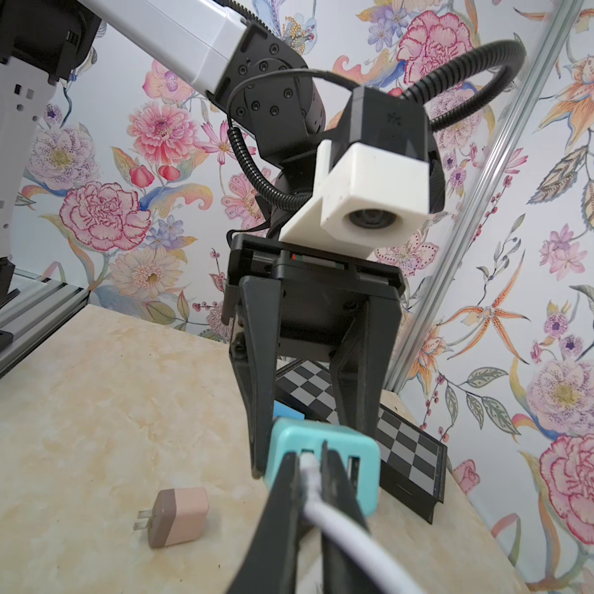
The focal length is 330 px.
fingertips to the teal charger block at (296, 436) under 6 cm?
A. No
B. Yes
B
